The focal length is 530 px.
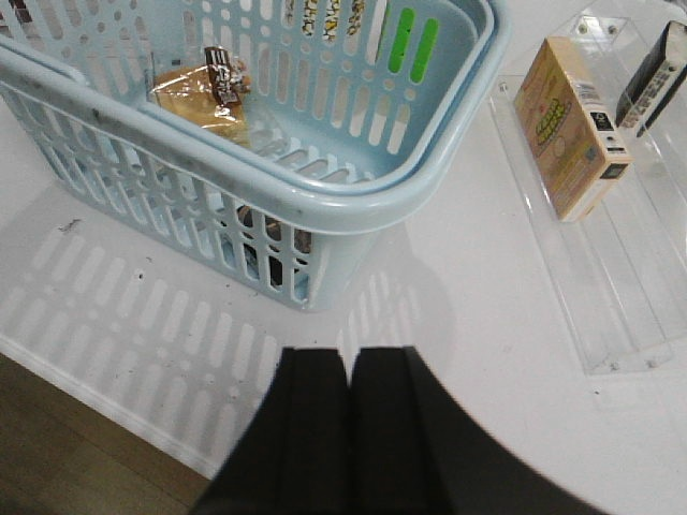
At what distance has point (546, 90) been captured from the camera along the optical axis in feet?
1.61

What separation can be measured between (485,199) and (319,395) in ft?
1.40

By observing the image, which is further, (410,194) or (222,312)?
(222,312)

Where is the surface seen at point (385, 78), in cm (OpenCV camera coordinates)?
(3.6, -13.1, 41.8)

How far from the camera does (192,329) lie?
1.275 feet

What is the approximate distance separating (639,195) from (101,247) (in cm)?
48.8

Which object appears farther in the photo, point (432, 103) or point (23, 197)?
point (23, 197)

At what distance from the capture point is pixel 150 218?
38.8 centimetres

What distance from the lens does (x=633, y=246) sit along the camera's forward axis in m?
0.48

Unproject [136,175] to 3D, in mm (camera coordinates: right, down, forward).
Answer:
(-130, -44, 339)

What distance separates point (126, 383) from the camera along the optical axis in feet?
1.19

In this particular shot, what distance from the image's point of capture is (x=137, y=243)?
0.42 m

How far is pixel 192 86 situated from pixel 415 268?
0.791ft

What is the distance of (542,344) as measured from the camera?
0.42 m

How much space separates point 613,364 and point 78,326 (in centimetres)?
40.2

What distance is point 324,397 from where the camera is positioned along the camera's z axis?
0.10 meters

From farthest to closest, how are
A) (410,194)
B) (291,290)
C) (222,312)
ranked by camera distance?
(222,312) → (291,290) → (410,194)

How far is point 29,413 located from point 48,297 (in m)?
0.98

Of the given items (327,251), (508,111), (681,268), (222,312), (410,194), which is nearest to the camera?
(410,194)

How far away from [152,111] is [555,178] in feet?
1.20

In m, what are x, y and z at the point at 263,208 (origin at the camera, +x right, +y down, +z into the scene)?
(-0.036, -0.017, 0.247)

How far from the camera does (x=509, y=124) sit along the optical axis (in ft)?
1.79

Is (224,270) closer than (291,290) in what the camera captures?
No
